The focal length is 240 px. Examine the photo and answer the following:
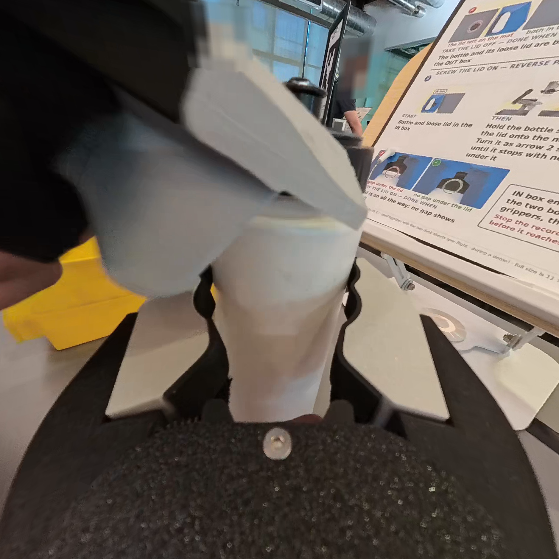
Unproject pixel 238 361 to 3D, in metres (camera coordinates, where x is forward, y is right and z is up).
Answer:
(0.127, -0.022, -0.043)

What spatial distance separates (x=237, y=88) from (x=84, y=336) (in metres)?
0.30

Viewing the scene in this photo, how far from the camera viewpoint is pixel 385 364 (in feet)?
0.23

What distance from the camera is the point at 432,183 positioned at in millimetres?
232

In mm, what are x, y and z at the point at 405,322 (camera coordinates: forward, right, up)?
(84, 44, -15)

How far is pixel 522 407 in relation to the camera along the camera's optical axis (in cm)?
23.1

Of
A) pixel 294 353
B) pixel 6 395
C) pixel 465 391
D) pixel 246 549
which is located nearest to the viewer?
pixel 246 549

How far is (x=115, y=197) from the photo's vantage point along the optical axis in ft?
0.17

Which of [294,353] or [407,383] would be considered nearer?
[407,383]

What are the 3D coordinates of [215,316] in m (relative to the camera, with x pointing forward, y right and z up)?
(0.133, -0.035, -0.020)

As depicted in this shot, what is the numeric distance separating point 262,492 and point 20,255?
7.1cm

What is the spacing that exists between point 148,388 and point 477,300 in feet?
2.06

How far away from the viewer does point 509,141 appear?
0.20 metres

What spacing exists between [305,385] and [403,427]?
3.28 inches

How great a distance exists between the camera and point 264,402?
0.14 m

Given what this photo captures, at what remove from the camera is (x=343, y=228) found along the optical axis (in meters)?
0.09

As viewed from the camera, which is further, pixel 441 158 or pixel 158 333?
pixel 441 158

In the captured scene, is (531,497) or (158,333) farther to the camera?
(158,333)

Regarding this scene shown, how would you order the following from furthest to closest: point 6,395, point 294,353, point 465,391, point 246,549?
point 6,395, point 294,353, point 465,391, point 246,549

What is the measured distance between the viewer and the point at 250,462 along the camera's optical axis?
4.7 centimetres

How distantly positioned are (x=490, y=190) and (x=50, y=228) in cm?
27.7

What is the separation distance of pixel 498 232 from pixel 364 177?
0.17m

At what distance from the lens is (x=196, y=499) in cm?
4.2
